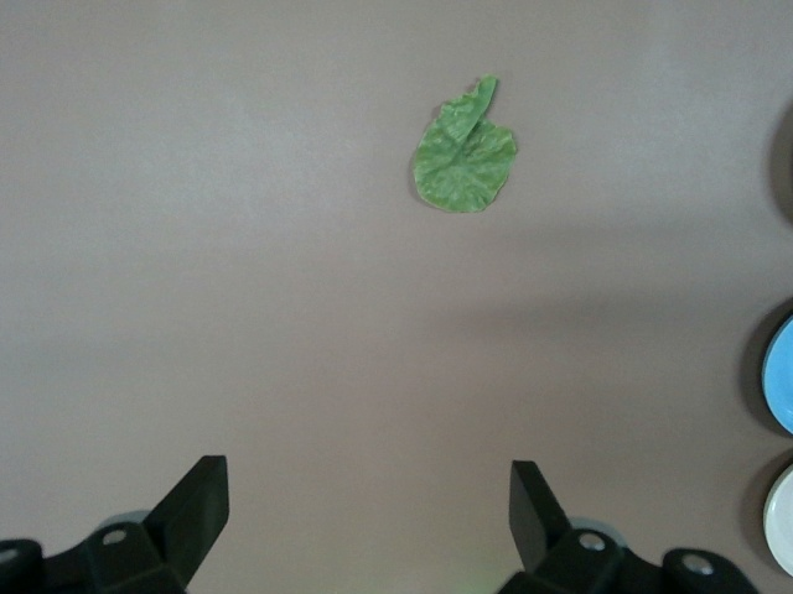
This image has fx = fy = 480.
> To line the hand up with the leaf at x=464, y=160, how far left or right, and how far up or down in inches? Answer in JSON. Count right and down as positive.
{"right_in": 3.2, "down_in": -7.4}
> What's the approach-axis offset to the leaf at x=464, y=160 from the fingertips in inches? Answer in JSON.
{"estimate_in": 15.2}
